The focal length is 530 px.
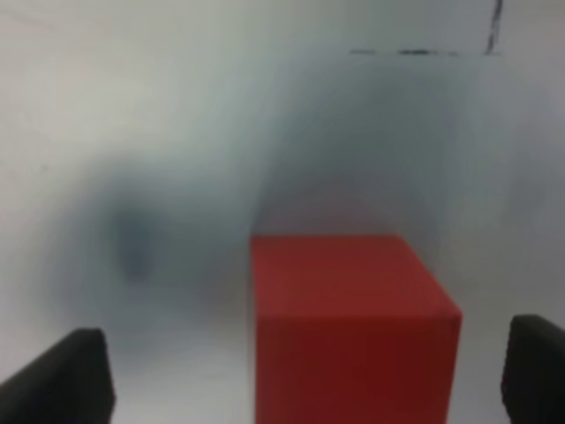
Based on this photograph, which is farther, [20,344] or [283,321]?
[20,344]

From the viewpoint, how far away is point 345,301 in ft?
0.35

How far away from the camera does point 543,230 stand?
136 millimetres

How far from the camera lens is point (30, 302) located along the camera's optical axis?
0.13m

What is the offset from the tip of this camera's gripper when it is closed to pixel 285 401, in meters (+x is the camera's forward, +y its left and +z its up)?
(-0.015, 0.004, -0.006)

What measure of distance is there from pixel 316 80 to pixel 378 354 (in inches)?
2.42

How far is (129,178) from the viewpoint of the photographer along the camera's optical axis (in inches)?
4.93

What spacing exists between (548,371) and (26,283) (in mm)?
116

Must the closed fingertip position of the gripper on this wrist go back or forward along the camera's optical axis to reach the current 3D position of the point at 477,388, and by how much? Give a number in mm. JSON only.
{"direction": "forward", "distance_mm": 30}

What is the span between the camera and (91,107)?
12.0cm

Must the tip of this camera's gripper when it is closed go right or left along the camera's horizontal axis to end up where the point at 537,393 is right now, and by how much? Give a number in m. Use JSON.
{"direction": "right", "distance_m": 0.046}

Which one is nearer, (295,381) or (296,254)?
(295,381)

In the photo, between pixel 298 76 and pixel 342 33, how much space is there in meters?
0.01

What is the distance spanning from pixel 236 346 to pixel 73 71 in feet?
0.25

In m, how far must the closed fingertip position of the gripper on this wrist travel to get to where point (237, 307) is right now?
0.02

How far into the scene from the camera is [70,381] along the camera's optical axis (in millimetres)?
100

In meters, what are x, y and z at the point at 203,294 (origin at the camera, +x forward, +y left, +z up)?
(0.135, 0.020, -0.020)

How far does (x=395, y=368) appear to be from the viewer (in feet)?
0.34

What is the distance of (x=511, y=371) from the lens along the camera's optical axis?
0.382ft

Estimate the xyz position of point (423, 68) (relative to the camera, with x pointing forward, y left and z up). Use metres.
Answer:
(0.123, -0.033, 0.034)

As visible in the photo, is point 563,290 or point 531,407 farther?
point 563,290

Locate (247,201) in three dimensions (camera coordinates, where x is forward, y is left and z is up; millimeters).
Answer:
(129, 8, 3)

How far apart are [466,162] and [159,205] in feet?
0.25

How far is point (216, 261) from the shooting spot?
13.3 cm
